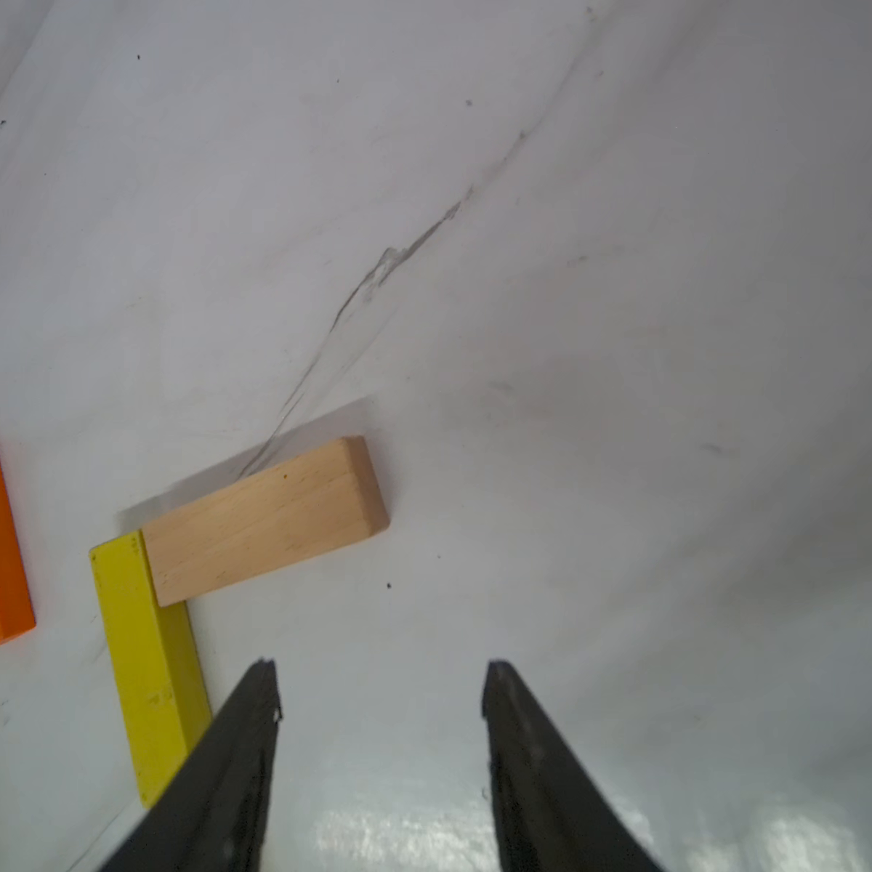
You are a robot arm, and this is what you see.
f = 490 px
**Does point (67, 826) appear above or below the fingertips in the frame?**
below

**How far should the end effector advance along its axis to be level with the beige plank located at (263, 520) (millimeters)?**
~61 millimetres

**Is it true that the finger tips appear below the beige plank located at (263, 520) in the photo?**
yes

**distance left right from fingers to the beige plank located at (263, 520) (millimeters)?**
left 37 millimetres

